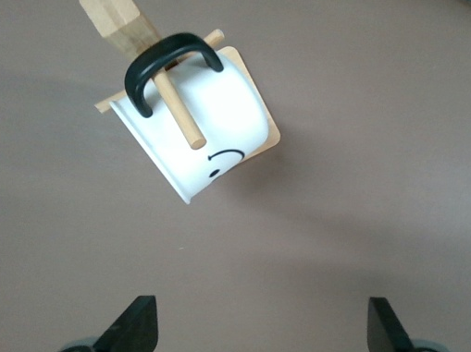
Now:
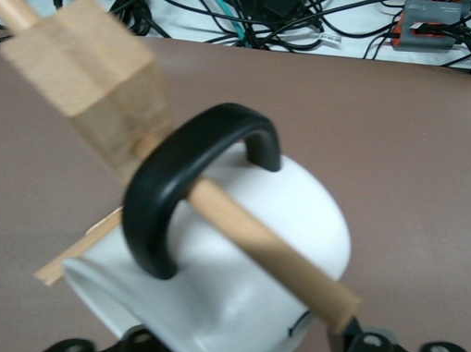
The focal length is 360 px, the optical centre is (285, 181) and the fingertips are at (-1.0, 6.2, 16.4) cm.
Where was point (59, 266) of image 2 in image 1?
[107, 104]
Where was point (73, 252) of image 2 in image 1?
[114, 98]
